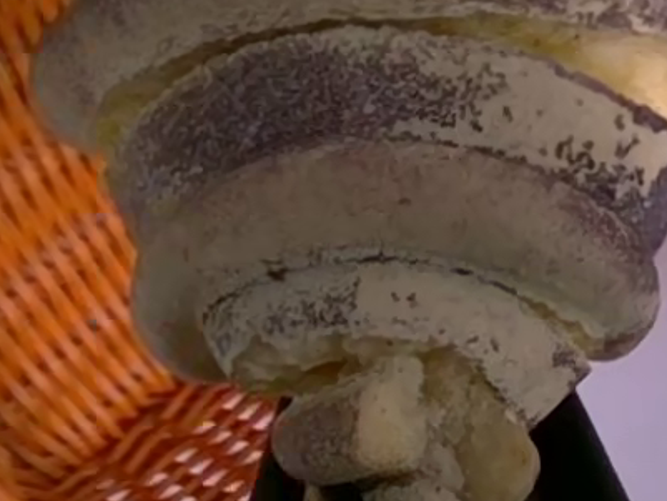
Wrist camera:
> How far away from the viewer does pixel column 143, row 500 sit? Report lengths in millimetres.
273 mm.
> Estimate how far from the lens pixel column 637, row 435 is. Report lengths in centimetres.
Around 39.0 cm.
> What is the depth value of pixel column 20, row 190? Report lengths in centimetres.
About 24.9 cm.
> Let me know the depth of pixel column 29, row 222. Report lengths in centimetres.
25.3 cm.
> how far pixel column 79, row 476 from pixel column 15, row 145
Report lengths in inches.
Estimated: 3.3 in.
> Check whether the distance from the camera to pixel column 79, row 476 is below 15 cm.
no
